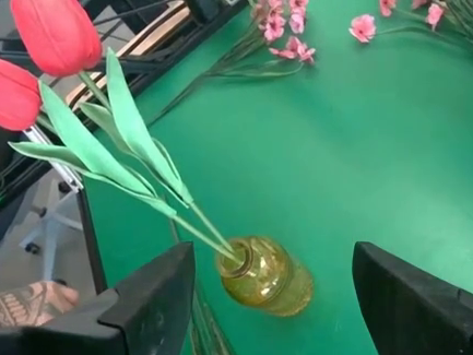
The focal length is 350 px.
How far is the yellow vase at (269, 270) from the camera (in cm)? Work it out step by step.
Real size ≈ 5.9 cm
Opposite edges: (241, 303), (286, 252)
Apparent size = √((286 - 241)² + (303 - 252)²) = 68 px
Depth = focal length × real size / apparent size = 350 × 5.9 / 68 = 30.4 cm
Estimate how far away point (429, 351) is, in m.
0.07
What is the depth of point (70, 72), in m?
0.18
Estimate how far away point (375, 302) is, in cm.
9.0
